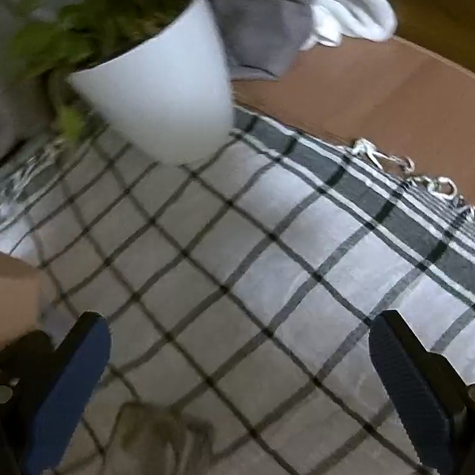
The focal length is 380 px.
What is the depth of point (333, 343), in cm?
26.1
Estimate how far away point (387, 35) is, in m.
0.407
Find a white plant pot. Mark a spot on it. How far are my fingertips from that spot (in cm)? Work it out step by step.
Where the fingertips would meet: at (241, 318), depth ≈ 12.9 cm
White plant pot: at (166, 95), depth ≈ 30.1 cm
Ahead = object depth − fingertip depth = 30.1 − 12.9 = 17.2 cm
Right of the fingertips ≈ -6.1 cm
Down from the fingertips ≈ -13.3 cm
Straight-line distance = √(ahead² + right² + down²) = √(17.2² + (-6.1)² + (-13.3)²) = 22.6 cm
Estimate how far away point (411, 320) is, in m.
0.250
